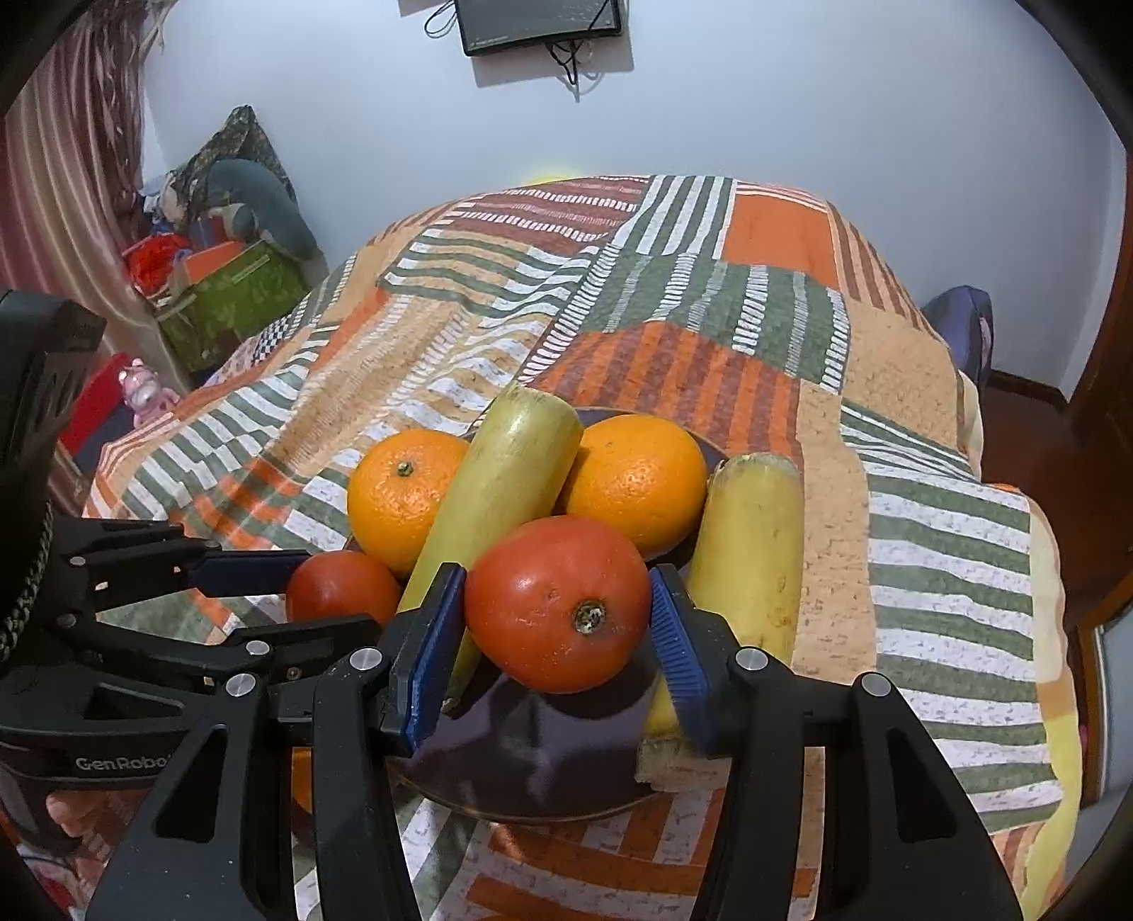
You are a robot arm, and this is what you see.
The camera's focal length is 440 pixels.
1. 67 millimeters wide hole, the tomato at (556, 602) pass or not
Yes.
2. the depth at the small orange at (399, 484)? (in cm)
16.3 centimeters.
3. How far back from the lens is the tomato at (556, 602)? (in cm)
9.7 centimeters.
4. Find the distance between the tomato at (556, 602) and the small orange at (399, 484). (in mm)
94 millimeters.
